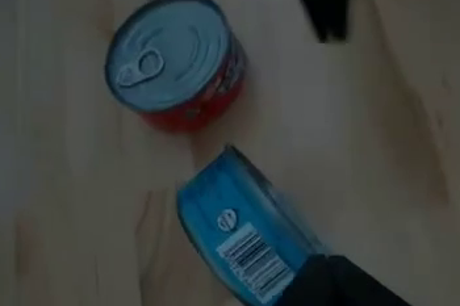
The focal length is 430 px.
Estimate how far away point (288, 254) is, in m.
0.159
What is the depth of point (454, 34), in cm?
25.1
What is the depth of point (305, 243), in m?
0.164
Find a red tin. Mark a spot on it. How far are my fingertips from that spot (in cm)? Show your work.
Where the fingertips would meet: at (326, 270), depth ≈ 10.9 cm
Red tin: at (178, 57), depth ≈ 26.1 cm
Forward = object depth - fingertip depth = 26.1 - 10.9 = 15.2 cm
Right of the fingertips ≈ -7.6 cm
Down from the fingertips ≈ -10.5 cm
Straight-line distance = √(forward² + right² + down²) = √(15.2² + (-7.6)² + (-10.5)²) = 20.0 cm
